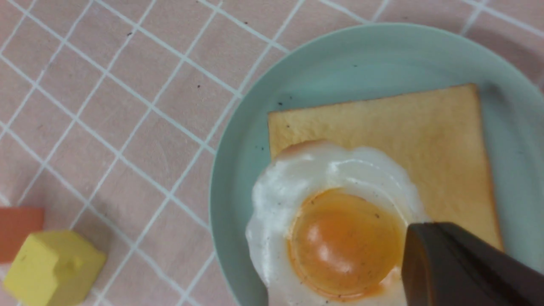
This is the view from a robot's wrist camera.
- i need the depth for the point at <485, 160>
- 0.194 metres
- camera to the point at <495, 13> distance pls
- 0.222 metres
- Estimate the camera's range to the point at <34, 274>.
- 0.230 metres
